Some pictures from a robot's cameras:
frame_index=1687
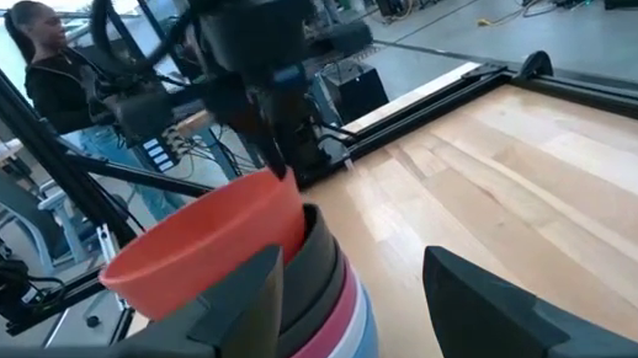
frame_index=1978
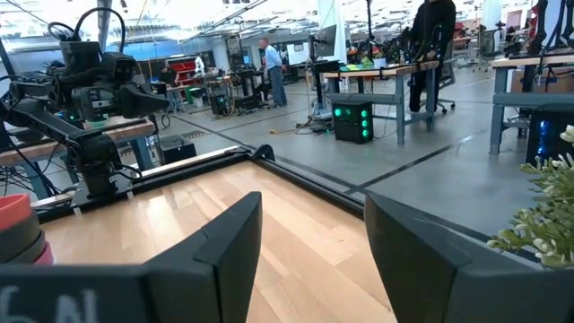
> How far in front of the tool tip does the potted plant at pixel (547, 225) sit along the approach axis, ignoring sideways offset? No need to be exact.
0.05 meters
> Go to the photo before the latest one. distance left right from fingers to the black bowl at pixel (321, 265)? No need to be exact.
0.01 meters left
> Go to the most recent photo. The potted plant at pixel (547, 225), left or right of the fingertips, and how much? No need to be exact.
0.14 meters right
